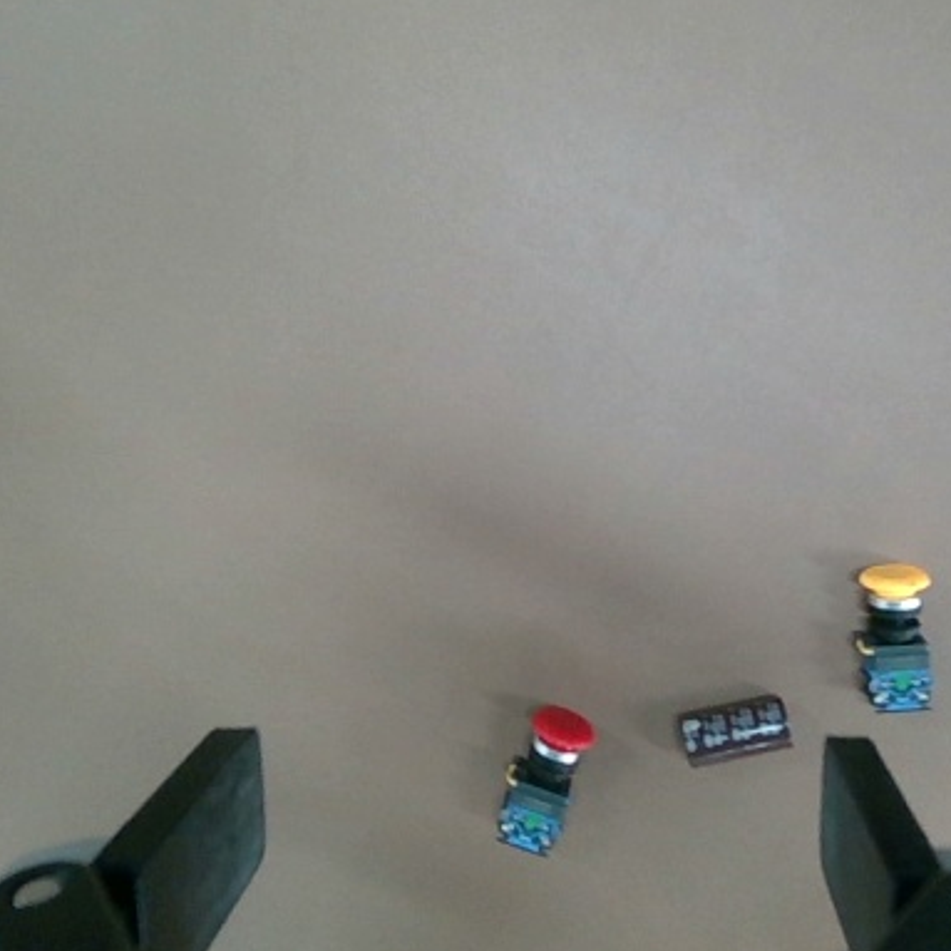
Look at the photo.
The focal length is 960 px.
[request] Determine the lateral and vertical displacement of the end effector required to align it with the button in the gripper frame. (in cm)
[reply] Left 2.9 cm, down 19.6 cm
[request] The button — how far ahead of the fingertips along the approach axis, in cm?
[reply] 37.2 cm
